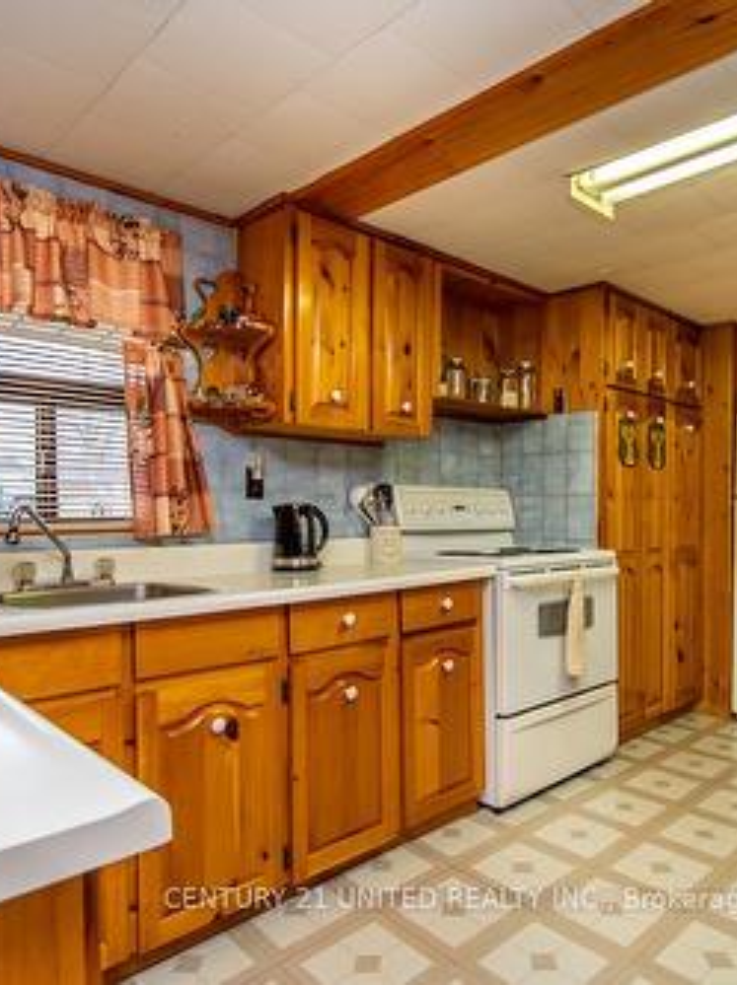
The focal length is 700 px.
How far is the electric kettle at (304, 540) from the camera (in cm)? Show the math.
Opposite edges: (300, 502), (300, 571)
Physical size ≈ 24.6 cm
Size in the image = 571 - 502 = 69 px
Depth = focal length × physical size / size in the image = 700 × 24.6 / 69 = 249.6 cm
